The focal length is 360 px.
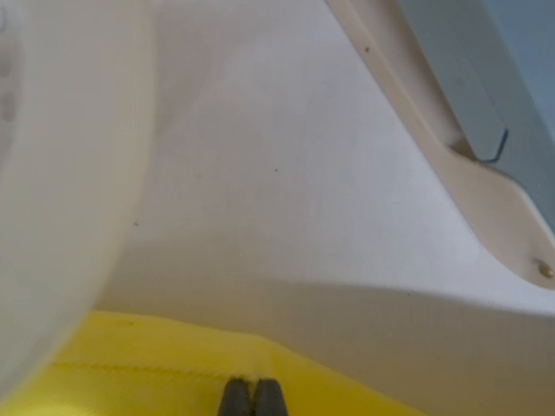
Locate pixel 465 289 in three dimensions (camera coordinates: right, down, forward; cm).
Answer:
(6.9, 2.8, 14.1)

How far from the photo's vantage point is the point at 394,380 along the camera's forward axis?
139 millimetres

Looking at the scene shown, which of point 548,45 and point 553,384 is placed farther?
point 553,384

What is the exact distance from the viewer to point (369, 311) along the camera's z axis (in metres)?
0.14

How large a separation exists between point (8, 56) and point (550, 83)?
17.2 centimetres

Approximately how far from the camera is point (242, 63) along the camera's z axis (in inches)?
5.21

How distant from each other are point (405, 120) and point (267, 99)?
2.04 inches

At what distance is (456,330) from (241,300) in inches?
3.16

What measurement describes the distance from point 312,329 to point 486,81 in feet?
0.30

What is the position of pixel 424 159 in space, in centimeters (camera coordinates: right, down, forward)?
(5.4, -1.7, 13.9)

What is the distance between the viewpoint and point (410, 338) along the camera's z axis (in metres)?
0.14

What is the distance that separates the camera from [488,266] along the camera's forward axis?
14.1 cm

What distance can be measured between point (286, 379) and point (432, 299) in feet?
0.20

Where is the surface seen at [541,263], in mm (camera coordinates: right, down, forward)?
(81, 16, 118)

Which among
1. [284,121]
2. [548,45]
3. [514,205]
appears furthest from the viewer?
[284,121]

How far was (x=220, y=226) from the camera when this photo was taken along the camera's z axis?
0.13 metres

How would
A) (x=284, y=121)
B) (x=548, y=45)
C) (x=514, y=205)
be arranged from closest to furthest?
(x=548, y=45), (x=514, y=205), (x=284, y=121)

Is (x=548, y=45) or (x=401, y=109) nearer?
(x=548, y=45)

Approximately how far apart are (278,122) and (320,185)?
0.089ft

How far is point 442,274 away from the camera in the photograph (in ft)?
0.46

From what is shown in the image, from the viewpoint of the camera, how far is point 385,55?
0.420 feet

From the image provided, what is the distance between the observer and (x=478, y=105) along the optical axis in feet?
0.35

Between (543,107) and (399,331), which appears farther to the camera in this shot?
(399,331)
